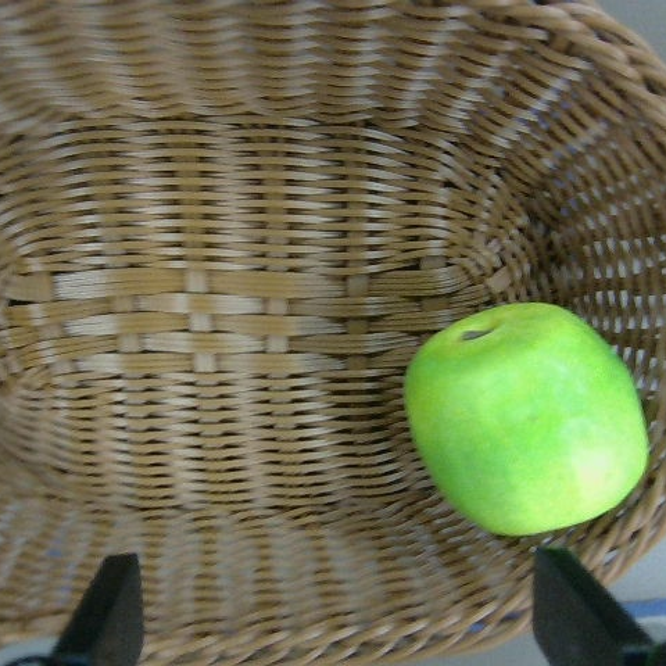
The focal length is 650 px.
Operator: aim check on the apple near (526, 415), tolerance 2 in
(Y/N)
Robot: N.
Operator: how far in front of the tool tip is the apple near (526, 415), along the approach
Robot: About 2.2 in.
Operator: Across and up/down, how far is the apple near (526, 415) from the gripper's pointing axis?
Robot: 2.7 in right, 1.0 in up.
